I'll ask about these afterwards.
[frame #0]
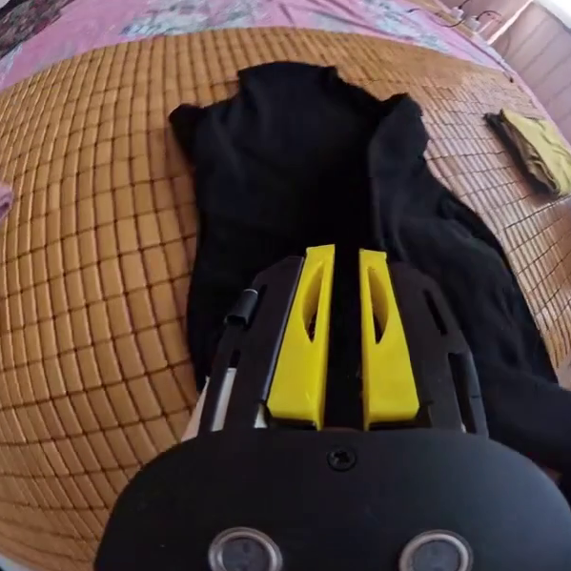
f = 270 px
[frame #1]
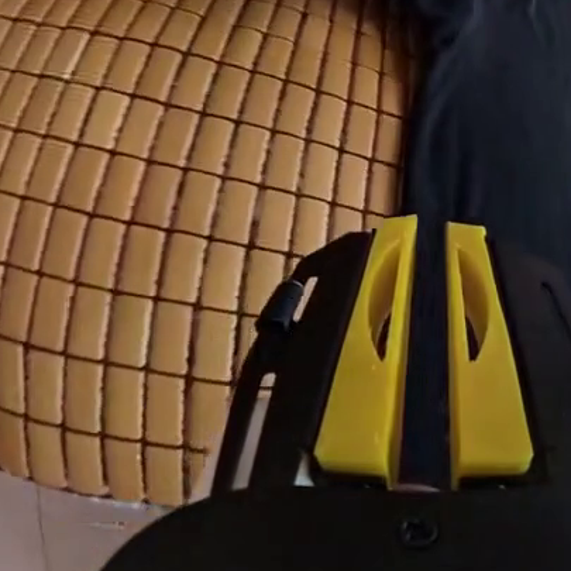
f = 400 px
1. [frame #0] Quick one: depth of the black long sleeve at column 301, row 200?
The z-distance from the camera to the black long sleeve at column 301, row 200 is 11.6 inches.
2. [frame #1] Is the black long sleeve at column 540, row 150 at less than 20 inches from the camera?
yes
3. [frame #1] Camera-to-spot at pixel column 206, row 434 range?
Measured from the camera, the spot at pixel column 206, row 434 is 9.0 inches away.
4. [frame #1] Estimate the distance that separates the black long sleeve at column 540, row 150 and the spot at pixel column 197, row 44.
From the black long sleeve at column 540, row 150 to the spot at pixel column 197, row 44 it is 12.4 inches.
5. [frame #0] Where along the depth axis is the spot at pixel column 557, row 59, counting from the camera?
The spot at pixel column 557, row 59 appears at a camera distance of 22.7 inches.
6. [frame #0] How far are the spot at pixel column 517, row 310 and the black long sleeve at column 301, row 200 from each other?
The spot at pixel column 517, row 310 and the black long sleeve at column 301, row 200 are 13.5 inches apart.
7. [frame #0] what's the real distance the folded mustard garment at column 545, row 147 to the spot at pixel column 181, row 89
Between the folded mustard garment at column 545, row 147 and the spot at pixel column 181, row 89, the distance is 31.8 inches.
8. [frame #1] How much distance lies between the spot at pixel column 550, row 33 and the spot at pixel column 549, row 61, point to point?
The spot at pixel column 549, row 61 lies at a distance from the spot at pixel column 550, row 33 of about 2.4 inches.
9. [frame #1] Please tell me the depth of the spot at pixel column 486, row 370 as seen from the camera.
The distance between the lens and the spot at pixel column 486, row 370 is 2.8 inches.
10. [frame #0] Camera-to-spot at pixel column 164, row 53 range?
The camera sees the spot at pixel column 164, row 53 at a depth of 13.4 inches.
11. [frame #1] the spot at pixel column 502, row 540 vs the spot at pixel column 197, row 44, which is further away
Of the spot at pixel column 502, row 540 and the spot at pixel column 197, row 44, the more remote from the camera is the spot at pixel column 197, row 44.
